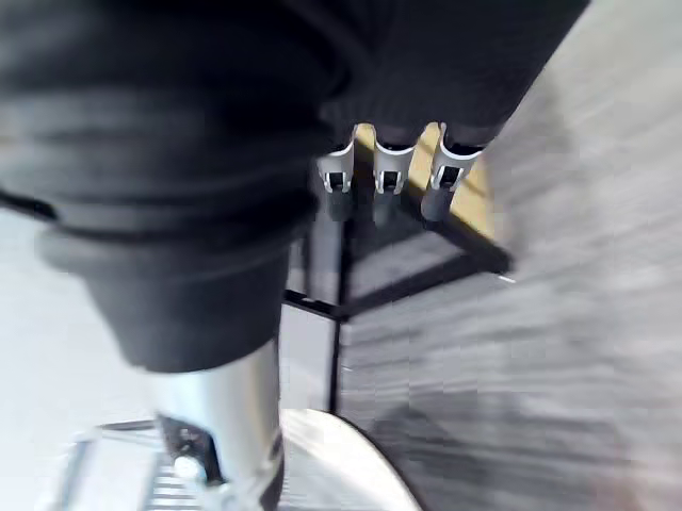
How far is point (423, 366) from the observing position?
0.774 m

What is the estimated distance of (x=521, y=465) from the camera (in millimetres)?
536

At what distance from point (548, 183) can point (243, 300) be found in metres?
0.751

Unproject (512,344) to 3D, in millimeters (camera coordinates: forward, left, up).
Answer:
(612, -340, -145)

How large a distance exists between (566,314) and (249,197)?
0.647 meters

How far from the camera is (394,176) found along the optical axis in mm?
159

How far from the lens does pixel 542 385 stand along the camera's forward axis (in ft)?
1.798

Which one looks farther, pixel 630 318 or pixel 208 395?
pixel 630 318

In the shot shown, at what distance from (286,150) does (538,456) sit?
2.162 feet

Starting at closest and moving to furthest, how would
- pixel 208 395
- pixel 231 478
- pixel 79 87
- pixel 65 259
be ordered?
pixel 79 87 < pixel 65 259 < pixel 208 395 < pixel 231 478

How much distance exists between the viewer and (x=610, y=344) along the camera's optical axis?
49.2cm

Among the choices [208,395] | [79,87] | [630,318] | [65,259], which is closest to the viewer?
[79,87]

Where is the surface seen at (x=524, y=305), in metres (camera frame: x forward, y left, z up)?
(0.615, -0.366, -0.070)

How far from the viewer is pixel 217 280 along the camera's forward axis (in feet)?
0.249

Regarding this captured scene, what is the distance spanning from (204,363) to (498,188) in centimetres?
79.9

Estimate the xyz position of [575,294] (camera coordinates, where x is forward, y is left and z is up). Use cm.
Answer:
(55.1, -41.6, -4.5)

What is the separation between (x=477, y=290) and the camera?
2.327 ft

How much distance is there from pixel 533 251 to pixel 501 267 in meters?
0.066

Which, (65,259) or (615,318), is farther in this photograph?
(615,318)

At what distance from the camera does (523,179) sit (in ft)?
2.281

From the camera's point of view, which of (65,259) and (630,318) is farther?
(630,318)

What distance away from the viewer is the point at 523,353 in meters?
0.589

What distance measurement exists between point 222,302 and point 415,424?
783 mm
